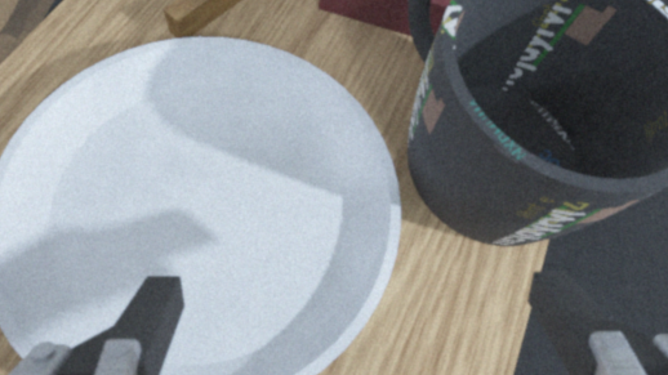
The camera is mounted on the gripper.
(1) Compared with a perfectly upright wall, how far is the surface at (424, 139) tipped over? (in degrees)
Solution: 5°.
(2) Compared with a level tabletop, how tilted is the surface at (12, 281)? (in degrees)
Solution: 45°.
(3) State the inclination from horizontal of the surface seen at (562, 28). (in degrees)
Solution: 87°.
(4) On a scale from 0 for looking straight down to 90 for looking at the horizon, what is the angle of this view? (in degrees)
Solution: 24°.
